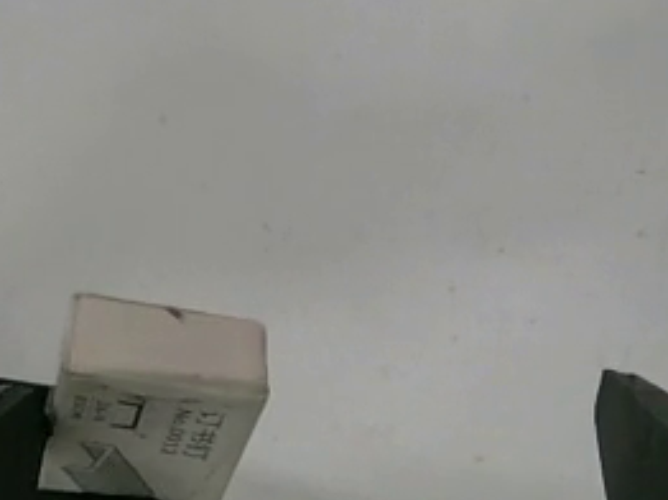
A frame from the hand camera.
Looking at the spot at pixel column 557, row 445 and the spot at pixel column 286, row 223, the one further back is the spot at pixel column 286, row 223.
Looking at the spot at pixel column 485, row 394 and the spot at pixel column 65, row 488, the one further back is the spot at pixel column 485, row 394.
Looking at the spot at pixel column 154, row 126 and the spot at pixel column 659, row 200, the one further back is the spot at pixel column 154, row 126.
The spot at pixel column 42, row 34 has a depth from the camera of 49 centimeters.
